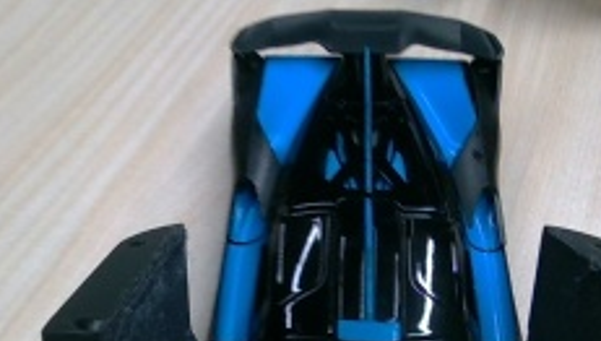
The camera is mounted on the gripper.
Operator: If I'm looking through this camera, how far away is the toy car at (365,305)? Answer in cm. Digits only.
Robot: 11
Operator: please estimate depth for the point at (165,74)
Answer in cm. Digits only.
Robot: 19
Operator: What's farther from the viewpoint: the point at (599,272) or the point at (308,279)?
Robot: point at (308,279)
Operator: I want to know how far the toy car at (365,305) is from the point at (493,214). Answer in cm. Digits only.
Robot: 4
Operator: Please report the distance between the lens and the point at (526,193). Answer in cm. Digits only.
Robot: 16
Operator: Which is closer to where the photo was taken from, the point at (191,235) or the point at (123,63)?
Robot: point at (191,235)
Operator: Please report the distance between the lens and the point at (493,214). Answer in cm. Digits only.
Robot: 12
